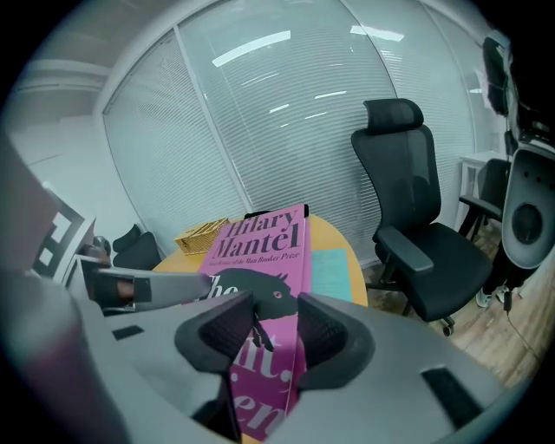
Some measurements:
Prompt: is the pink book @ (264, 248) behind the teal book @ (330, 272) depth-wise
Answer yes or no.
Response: no

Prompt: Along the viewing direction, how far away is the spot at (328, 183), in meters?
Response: 0.696 m

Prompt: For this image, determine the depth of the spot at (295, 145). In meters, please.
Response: 0.617 m

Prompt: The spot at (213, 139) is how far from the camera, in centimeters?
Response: 61.6 cm

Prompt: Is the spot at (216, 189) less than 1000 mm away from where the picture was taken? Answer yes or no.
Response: yes

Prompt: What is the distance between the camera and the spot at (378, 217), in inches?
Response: 30.0 in

